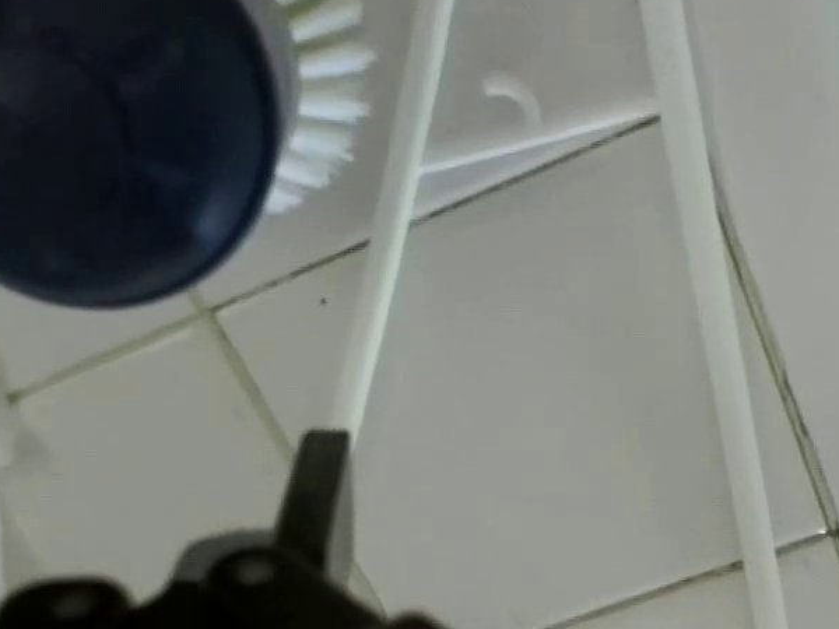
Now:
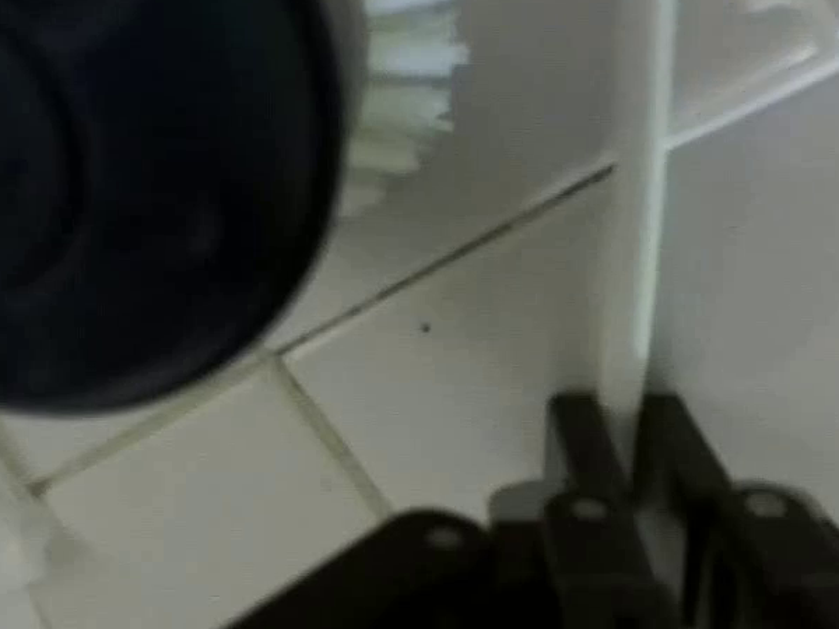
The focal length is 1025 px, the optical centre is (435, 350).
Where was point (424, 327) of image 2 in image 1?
[322, 300]
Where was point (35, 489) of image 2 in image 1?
[11, 398]
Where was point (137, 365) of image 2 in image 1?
[143, 272]
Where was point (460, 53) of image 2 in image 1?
[363, 108]
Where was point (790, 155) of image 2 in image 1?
[583, 205]
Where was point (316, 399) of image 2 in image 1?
[237, 347]
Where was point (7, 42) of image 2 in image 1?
[101, 84]
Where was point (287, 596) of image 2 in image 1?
on the gripper
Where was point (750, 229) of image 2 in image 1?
[554, 253]
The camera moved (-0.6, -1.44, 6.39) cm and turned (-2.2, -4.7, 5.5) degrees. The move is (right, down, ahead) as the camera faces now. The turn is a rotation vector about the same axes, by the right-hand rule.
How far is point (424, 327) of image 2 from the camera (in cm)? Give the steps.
In image 1: (322, 300)
Lens distortion: small
With the camera's turn undone = (322, 300) rotated by (2.2, 4.7, -5.5) degrees = (400, 268)
Disparity in y = 268 - 327 = -59 px
Pixels from centre = 268 - 350 = -82 px
Depth = (focal length × move down - pixels from centre × move ahead) / disparity = (1025 × (-1.44) - (-82) × 6.39) / (-59) = (-1476 - (-523.98)) / (-59) = -952.02 / (-59) = 16.1 cm
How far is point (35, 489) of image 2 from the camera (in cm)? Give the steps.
In image 1: (11, 398)
Lens distortion: small
With the camera's turn undone = (11, 398) rotated by (2.2, 4.7, -5.5) degrees = (111, 393)
Disparity in y = 393 - 489 = -96 px
Pixels from centre = 393 - 350 = 43 px
Depth = (focal length × move down - pixels from centre × move ahead) / disparity = (1025 × (-1.44) - 43 × 6.39) / (-96) = (-1476 - 274.77) / (-96) = -1750.77 / (-96) = 18.2 cm
